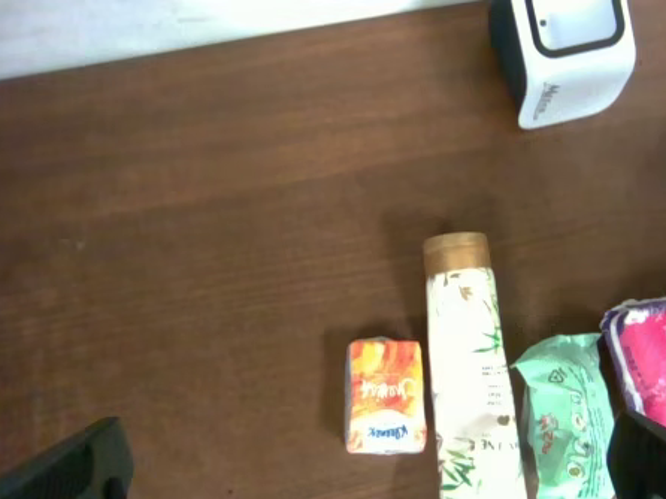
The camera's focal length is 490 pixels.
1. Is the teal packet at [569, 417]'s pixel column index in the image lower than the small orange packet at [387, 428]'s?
no
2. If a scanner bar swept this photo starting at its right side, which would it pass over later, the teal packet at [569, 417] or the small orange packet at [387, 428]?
the small orange packet
